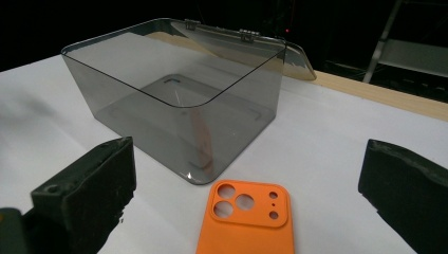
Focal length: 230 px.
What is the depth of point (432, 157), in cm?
25.3
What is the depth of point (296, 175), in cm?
24.0
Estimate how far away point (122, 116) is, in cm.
25.4
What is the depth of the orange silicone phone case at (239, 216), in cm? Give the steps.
Physical size ~ 7.3 cm
Opposite edges: (204, 216), (291, 216)
Size in pixels = 291 - 204 = 87 px
Distance from the camera = focal length * physical size / size in pixels = 230 * 7.3 / 87 = 19.3 cm
